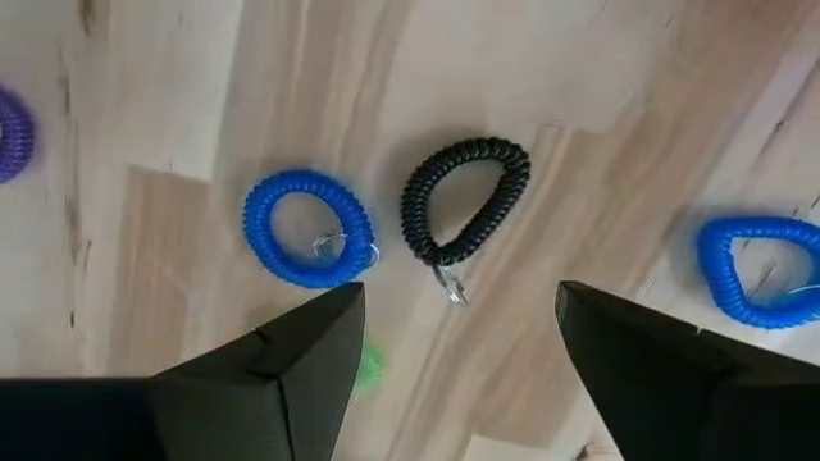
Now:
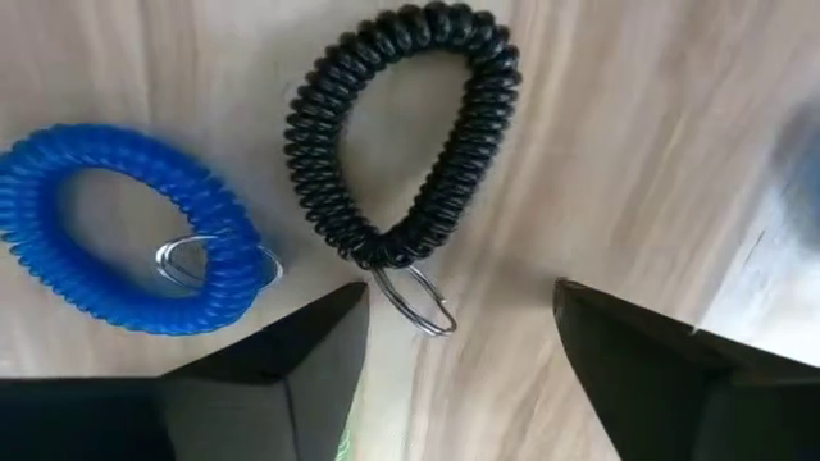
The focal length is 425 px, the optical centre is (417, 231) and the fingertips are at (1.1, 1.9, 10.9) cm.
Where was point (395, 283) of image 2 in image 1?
[443, 274]
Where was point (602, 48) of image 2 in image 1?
[575, 167]
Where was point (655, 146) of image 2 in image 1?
[598, 219]
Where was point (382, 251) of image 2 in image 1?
[438, 256]
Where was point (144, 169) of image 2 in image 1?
[330, 197]
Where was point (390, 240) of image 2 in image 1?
[443, 250]
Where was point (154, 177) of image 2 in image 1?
[333, 202]
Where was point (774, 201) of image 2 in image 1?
[663, 262]
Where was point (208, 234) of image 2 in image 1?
[350, 234]
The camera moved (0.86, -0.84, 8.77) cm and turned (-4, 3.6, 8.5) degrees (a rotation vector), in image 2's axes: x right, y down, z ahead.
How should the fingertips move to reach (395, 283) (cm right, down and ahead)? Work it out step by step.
In image 1: (443, 274)
Lens distortion: small
Without the rotation = (443, 274) rotated by (4, -3.6, -8.5) degrees = (420, 242)
Parallax in y = 242 - 283 = -41 px
Pixels from centre = 242 - 231 = 11 px
Depth = (focal length * move down - pixels from centre * move ahead) / parallax = (425 * (-0.84) - 11 * 8.77) / (-41) = (-357 - 96.47) / (-41) = -453.47 / (-41) = 11.1 cm
Right of the camera = (x - centre x) * depth / focal length = (395 - 417) * 11.1 / 425 = -0.6 cm
Down from the camera = (y - centre y) * depth / focal length = (283 - 231) * 11.1 / 425 = 1.4 cm
From the fingertips = (right, down, depth) - fingertips = (-0.6, 1.4, 11.1) - (1.1, 1.9, 10.9) = (-1.7, -0.5, 0.2) cm
Between the fingers? yes
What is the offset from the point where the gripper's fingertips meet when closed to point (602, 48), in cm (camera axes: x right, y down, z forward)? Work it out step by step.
In image 1: (575, 167)
Lens distortion: small
Without the rotation = (575, 167) rotated by (4, -3.6, -8.5) degrees = (534, 117)
Parallax in y = 117 - 48 = 69 px
Pixels from centre = 117 - 231 = -114 px
Depth = (focal length * move down - pixels from centre * move ahead) / parallax = (425 * (-0.84) - (-114) * 8.77) / 69 = (-357 - (-999.78)) / 69 = 642.78 / 69 = 9.3 cm
Right of the camera = (x - centre x) * depth / focal length = (602 - 417) * 9.3 / 425 = 4.0 cm
Down from the camera = (y - centre y) * depth / focal length = (48 - 231) * 9.3 / 425 = -4.0 cm
From the fingertips = (right, down, depth) - fingertips = (4.0, -4.0, 9.3) - (1.1, 1.9, 10.9) = (2.9, -5.9, -1.6) cm
Between the fingers? no
